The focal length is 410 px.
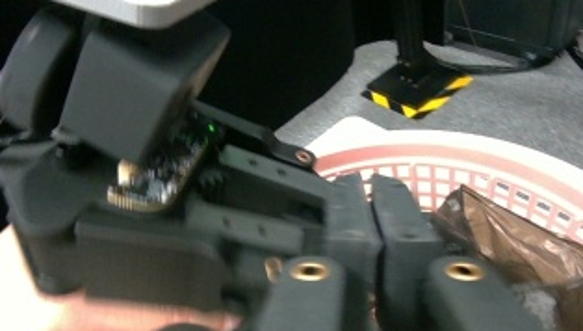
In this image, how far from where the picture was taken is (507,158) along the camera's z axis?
21.0cm

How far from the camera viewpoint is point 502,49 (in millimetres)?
1646

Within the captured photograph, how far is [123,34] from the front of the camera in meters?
0.07

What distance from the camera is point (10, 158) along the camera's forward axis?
3.56 inches

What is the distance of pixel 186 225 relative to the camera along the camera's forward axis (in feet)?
0.29

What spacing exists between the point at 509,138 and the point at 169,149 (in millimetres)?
1509

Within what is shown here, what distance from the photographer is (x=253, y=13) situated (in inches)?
56.41

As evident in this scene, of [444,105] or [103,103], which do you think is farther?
[444,105]

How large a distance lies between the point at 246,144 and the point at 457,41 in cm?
191.3

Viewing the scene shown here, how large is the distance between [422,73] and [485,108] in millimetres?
339

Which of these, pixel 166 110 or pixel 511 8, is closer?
pixel 166 110

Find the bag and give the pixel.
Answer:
(531, 255)

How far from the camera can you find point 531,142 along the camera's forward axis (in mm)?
1326

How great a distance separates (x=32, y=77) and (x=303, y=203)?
80 mm

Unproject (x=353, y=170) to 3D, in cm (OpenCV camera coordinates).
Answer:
(4.1, 0.3, 25.8)

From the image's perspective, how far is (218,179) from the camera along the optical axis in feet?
0.35

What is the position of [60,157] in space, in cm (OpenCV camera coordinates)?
(-4.9, -0.2, 9.0)
